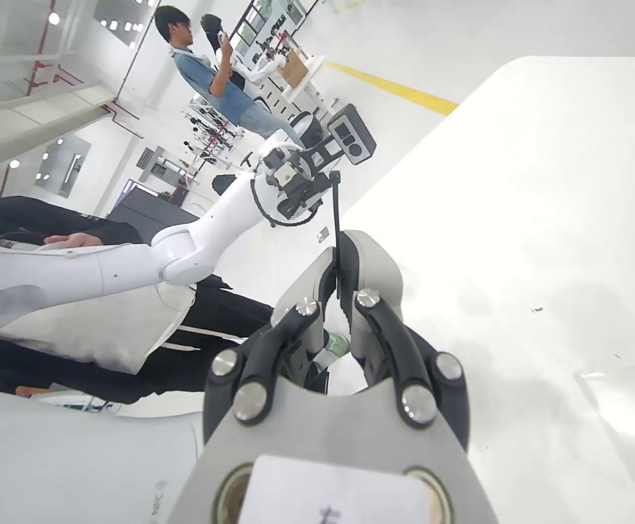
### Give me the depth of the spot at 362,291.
8.9 centimetres

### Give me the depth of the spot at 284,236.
240.5 centimetres

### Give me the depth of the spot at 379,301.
8.5 centimetres

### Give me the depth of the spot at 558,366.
26.9 centimetres

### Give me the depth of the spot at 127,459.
26.7 centimetres

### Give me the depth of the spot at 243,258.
286.6 centimetres

